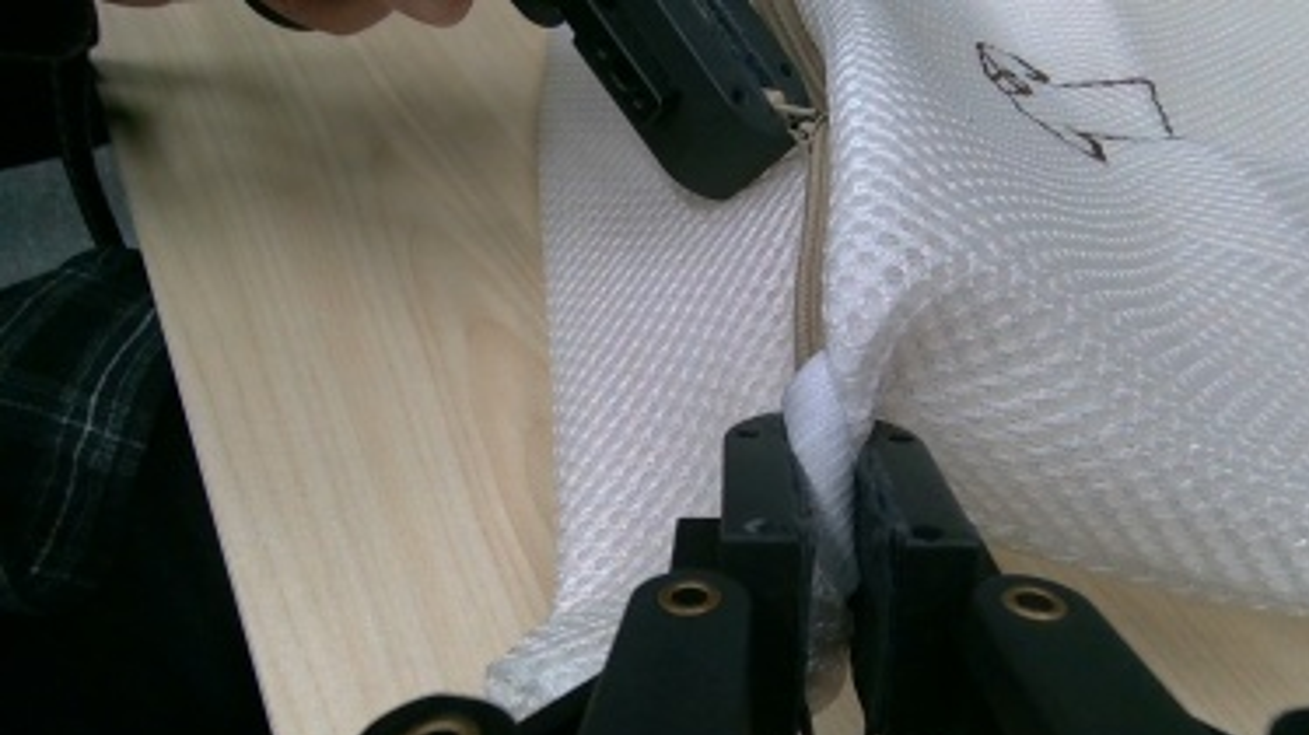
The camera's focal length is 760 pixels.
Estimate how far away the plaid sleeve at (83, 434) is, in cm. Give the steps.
True size: about 12.5 cm
Opposite edges: (83, 596), (84, 253)
Apparent size = sqrt((84 - 83)^2 + (596 - 253)^2) = 343 px
Depth = focal length * true size / apparent size = 760 * 12.5 / 343 = 27.7 cm
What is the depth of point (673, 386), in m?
0.16
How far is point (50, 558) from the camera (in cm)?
24.5
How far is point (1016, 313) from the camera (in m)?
0.10
